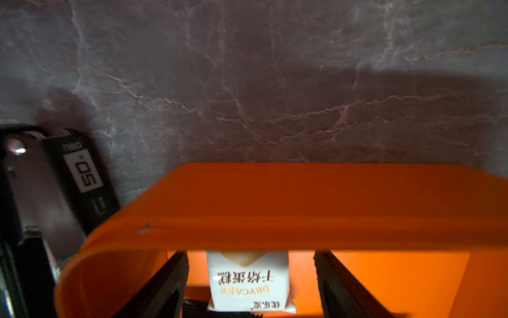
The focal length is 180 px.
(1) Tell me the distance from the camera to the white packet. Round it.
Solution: 9 centimetres
